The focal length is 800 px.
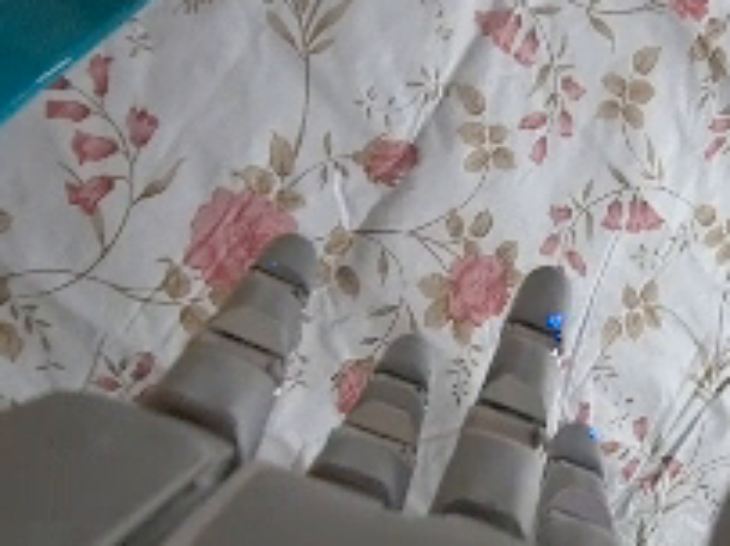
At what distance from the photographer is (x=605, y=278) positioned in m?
0.672

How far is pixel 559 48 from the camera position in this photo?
62.6 cm

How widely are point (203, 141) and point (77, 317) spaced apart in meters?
0.143

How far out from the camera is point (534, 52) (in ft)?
2.047

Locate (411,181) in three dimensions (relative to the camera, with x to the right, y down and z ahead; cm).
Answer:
(4.1, -6.5, 63.2)

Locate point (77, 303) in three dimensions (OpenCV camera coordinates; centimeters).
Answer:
(-18.9, 2.2, 61.5)

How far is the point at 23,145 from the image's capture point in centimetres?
58.8

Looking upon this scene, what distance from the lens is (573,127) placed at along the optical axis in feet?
2.107

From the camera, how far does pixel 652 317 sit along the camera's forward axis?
0.688 m

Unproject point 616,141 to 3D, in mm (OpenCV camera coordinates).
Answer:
(213, -103, 650)

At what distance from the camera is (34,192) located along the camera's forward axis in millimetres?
595

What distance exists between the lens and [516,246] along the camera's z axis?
654 mm

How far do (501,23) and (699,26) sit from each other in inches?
6.51

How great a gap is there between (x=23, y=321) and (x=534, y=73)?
1.317 feet

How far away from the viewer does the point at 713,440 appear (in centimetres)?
72.1

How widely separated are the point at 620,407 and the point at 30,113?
1.636 feet

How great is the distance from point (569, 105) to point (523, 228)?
9.9 centimetres
